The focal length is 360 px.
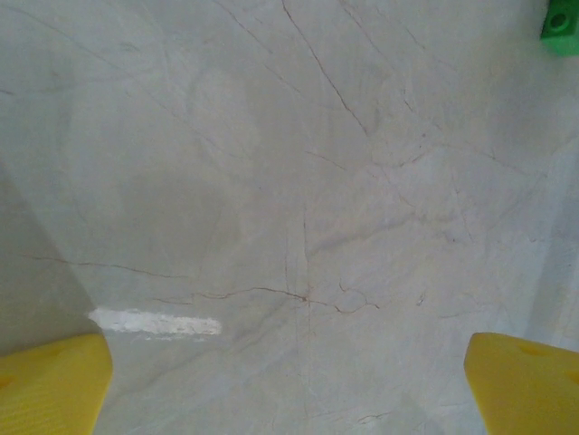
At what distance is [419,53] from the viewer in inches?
5.58

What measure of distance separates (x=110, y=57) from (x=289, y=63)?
51 millimetres

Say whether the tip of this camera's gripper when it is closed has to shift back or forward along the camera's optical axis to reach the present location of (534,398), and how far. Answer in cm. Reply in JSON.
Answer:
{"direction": "back", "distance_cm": 2.3}

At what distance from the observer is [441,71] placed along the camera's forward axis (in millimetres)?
153

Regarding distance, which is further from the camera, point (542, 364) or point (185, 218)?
point (185, 218)

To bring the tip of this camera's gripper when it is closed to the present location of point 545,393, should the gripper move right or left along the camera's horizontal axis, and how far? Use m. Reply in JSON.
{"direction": "right", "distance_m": 0.049}

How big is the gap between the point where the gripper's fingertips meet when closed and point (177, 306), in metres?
0.035

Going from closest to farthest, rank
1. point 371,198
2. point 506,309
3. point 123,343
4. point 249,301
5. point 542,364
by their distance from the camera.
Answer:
1. point 542,364
2. point 123,343
3. point 249,301
4. point 371,198
5. point 506,309

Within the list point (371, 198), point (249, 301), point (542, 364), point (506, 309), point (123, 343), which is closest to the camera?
point (542, 364)

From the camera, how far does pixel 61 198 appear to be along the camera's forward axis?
0.261 feet

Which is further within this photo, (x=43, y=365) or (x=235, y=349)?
(x=235, y=349)

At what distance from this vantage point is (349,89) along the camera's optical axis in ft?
0.407

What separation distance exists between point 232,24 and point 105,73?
0.036 metres

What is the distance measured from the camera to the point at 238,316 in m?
0.119

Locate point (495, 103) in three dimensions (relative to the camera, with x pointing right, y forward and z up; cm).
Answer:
(11.4, 19.0, 6.2)

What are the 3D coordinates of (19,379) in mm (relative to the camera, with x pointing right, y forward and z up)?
(-51, 68, -31)

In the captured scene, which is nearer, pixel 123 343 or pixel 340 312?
pixel 123 343

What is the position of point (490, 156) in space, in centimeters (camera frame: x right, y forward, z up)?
(11.8, 20.2, 3.6)

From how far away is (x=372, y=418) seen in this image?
195 mm

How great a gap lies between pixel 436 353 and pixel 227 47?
21.7 centimetres

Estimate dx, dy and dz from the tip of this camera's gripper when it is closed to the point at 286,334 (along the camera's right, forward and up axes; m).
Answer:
(0.000, 0.043, -0.009)

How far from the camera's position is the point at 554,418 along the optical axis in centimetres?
6.5

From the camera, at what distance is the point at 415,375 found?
21.4 cm

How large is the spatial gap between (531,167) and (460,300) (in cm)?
10.7

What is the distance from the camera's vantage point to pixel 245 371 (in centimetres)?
12.8

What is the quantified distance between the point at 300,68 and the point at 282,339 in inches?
3.78
